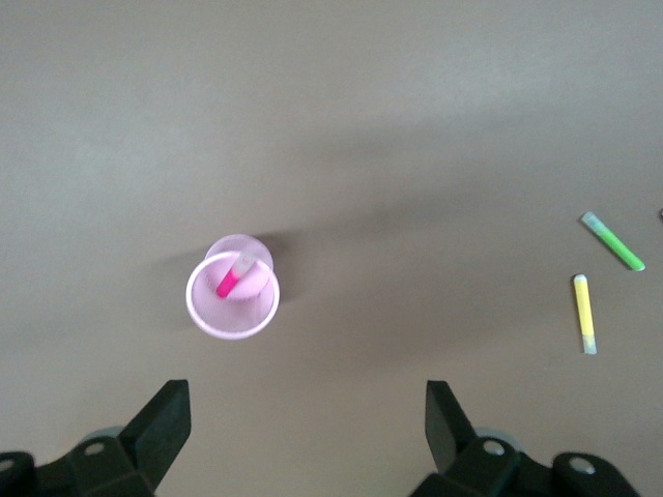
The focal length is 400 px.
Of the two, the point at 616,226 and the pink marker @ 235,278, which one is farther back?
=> point at 616,226
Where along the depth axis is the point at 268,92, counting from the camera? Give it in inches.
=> 17.7
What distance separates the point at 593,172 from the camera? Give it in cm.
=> 54.6
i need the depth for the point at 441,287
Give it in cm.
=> 54.6
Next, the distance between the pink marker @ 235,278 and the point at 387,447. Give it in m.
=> 0.368
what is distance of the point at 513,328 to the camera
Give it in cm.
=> 58.3
